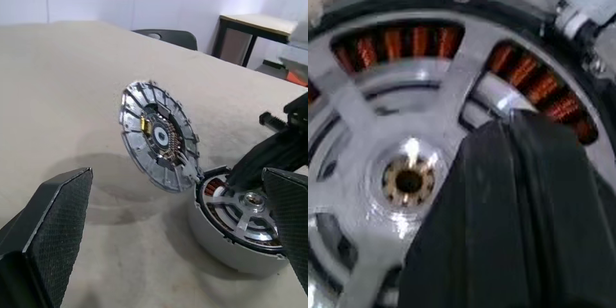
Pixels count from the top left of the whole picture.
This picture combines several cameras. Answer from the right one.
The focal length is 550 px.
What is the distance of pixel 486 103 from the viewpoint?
13.2 cm

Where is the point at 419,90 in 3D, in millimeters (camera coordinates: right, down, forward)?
(-10, -16, 132)

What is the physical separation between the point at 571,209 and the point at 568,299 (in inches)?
0.48

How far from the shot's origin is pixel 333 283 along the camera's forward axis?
127 mm

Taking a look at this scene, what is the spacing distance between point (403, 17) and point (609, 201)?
8.3 centimetres

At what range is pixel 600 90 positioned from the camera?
5.13 inches

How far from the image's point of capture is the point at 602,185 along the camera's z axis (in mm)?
75

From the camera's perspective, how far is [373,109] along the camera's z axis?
0.132 metres

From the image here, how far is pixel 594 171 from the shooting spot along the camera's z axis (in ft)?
0.250

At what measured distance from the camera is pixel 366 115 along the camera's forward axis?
0.431ft

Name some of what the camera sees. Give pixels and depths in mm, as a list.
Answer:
- spoked rotor (321,217): 130 mm

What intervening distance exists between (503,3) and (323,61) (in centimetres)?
4.7

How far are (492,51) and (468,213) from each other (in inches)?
2.64

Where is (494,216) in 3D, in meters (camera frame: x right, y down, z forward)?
(0.004, 0.008, 0.070)

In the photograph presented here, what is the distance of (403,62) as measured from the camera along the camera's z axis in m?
0.134
